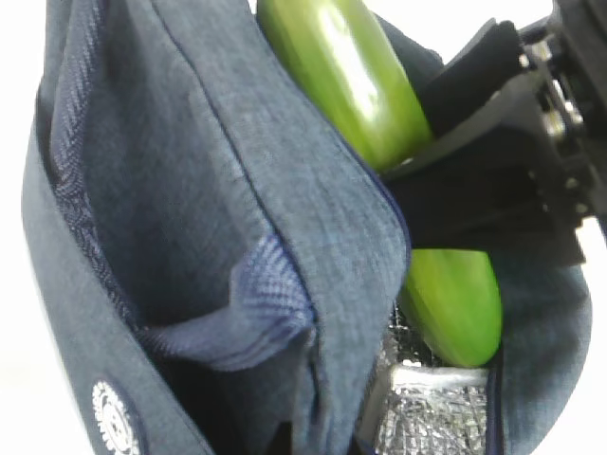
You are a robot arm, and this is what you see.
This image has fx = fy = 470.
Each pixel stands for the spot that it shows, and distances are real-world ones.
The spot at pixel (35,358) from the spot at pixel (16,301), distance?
3.3 cm

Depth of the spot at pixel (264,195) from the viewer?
10.0 cm

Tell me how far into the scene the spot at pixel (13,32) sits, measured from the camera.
34.2 cm

